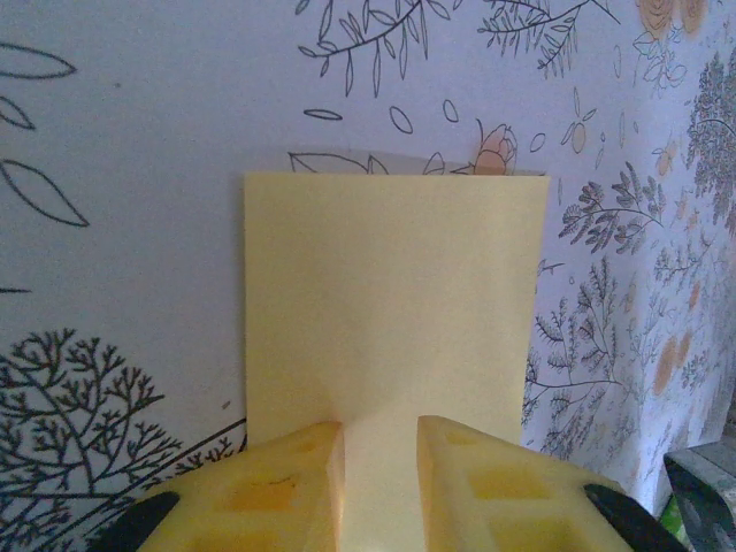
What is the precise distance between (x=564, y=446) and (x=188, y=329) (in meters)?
0.17

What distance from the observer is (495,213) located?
0.12m

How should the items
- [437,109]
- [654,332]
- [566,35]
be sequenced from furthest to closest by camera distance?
[654,332] > [566,35] > [437,109]

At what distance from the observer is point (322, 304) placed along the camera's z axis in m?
0.09

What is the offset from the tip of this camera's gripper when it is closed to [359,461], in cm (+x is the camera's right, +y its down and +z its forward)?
(-0.5, 0.7, 0.6)

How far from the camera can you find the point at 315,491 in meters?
0.07

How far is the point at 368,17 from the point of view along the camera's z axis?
79mm

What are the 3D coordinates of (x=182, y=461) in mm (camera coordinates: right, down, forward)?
(-31, 30, 72)

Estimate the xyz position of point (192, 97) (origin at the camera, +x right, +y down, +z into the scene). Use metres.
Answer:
(-0.025, -0.025, 0.062)

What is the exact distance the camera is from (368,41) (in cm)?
8.0

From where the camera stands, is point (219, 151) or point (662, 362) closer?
point (219, 151)

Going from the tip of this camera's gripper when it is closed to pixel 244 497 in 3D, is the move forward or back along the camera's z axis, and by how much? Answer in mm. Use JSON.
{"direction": "back", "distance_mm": 24}

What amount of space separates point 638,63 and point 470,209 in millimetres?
109

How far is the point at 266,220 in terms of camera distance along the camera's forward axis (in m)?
0.07

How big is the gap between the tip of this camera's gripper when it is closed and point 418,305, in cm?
3.0

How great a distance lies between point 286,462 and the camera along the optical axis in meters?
0.07

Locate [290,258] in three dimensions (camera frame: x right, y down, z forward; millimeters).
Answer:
(-14, -3, 78)

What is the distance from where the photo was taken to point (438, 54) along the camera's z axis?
9.3 centimetres

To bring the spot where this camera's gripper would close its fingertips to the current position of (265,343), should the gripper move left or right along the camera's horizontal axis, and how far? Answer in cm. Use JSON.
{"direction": "left", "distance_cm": 2.0}

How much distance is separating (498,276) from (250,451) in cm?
7.8

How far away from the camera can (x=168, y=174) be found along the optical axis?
0.204ft

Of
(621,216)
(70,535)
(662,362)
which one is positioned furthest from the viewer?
(662,362)

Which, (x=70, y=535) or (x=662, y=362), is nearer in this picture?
(x=70, y=535)

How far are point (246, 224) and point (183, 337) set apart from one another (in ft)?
0.07

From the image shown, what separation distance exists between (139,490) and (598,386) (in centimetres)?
19.3

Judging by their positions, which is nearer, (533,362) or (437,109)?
(437,109)
